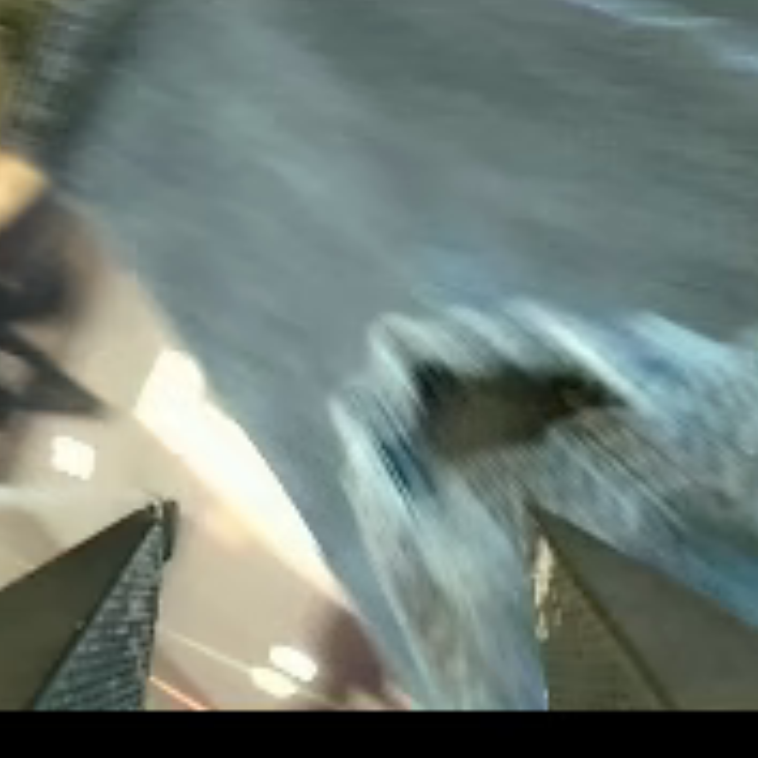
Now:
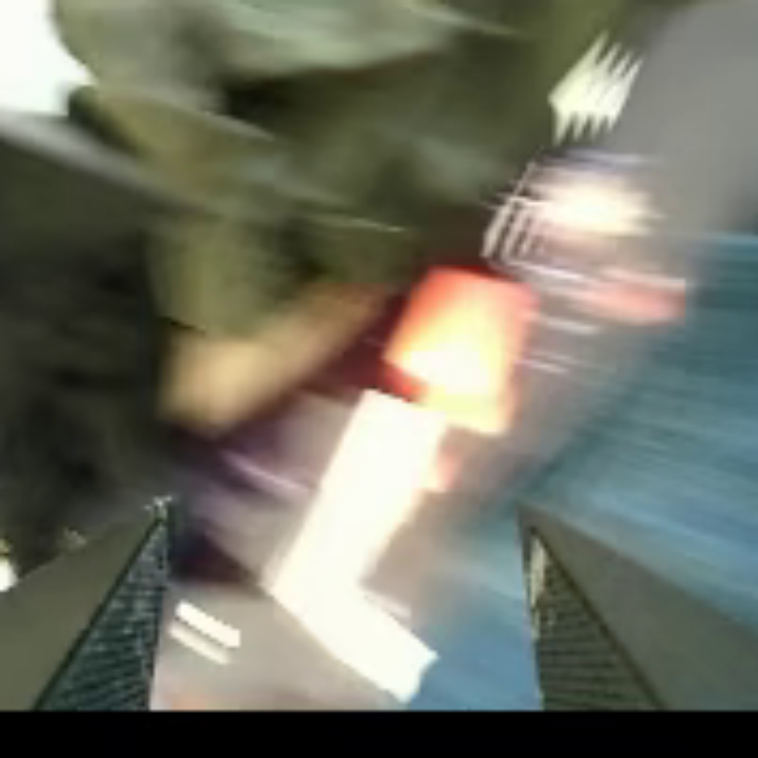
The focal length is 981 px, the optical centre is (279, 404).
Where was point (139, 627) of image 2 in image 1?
on the gripper
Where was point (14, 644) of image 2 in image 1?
on the gripper
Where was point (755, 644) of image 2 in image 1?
on the gripper
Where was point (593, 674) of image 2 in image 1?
on the gripper
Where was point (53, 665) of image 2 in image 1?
on the gripper
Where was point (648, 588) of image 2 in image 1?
on the gripper
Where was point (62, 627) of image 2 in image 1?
on the gripper
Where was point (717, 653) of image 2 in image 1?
on the gripper
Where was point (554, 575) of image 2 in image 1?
on the gripper
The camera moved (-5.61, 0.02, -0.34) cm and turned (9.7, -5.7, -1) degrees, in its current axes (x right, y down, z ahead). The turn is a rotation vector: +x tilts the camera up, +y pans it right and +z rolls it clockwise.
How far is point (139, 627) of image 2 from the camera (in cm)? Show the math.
Same point in image 1: it moves with the camera, so can't triangulate
Estimated depth ≈ 15.8 cm
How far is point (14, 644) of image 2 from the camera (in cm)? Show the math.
Same point in image 1: it moves with the camera, so can't triangulate
Estimated depth ≈ 11.8 cm
